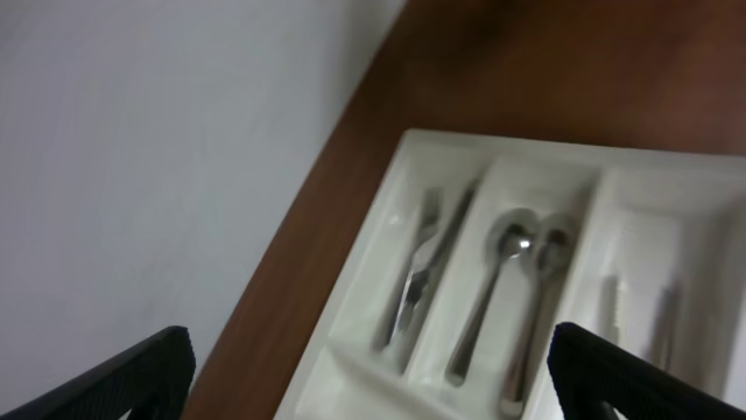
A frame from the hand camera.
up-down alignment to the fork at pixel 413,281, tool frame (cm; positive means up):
-17.9
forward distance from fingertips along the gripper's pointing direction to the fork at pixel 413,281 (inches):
10.5
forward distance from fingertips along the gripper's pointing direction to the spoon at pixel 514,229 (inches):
10.4
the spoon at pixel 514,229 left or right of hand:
right
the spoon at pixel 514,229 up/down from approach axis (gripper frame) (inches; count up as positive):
-4.4
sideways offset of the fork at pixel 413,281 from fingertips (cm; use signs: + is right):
+4.2
